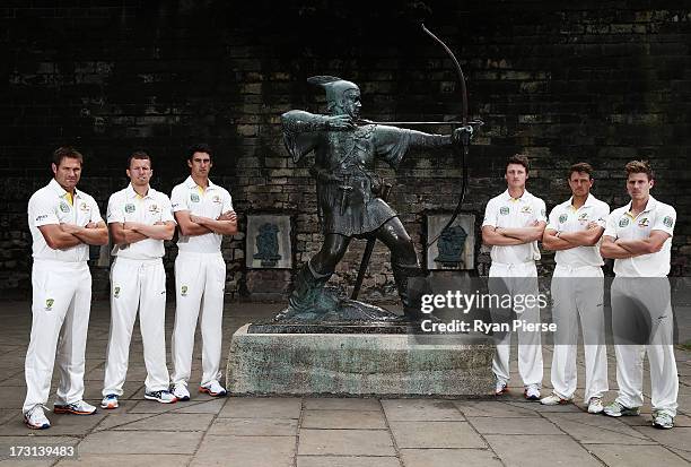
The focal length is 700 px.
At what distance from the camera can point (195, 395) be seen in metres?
4.89

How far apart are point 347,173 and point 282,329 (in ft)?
3.90

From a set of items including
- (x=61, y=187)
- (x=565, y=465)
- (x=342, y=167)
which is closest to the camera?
(x=565, y=465)

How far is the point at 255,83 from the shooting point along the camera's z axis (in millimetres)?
11633

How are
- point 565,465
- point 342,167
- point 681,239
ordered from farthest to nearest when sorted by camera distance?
1. point 681,239
2. point 342,167
3. point 565,465

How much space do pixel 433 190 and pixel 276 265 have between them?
285 centimetres

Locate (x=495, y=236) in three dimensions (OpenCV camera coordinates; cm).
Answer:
(105, 2, 495)

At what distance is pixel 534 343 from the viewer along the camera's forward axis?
490 centimetres

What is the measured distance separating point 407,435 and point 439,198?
314 inches

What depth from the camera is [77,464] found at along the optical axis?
334 cm

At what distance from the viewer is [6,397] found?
4.86 meters

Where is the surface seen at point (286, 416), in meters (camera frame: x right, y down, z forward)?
(-0.36, 1.11, 4.26)

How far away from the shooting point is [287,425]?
406cm

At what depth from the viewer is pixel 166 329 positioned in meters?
8.74

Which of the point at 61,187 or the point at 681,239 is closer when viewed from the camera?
the point at 61,187

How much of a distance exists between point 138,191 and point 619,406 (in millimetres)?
3397

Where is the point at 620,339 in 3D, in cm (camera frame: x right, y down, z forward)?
(170, 66, 435)

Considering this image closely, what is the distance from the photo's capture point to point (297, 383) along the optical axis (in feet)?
15.7

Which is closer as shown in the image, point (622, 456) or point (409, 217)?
point (622, 456)

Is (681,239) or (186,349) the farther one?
(681,239)

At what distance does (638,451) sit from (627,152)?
8.72m

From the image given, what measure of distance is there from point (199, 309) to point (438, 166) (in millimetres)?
7311

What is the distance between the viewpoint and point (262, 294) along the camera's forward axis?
11570mm
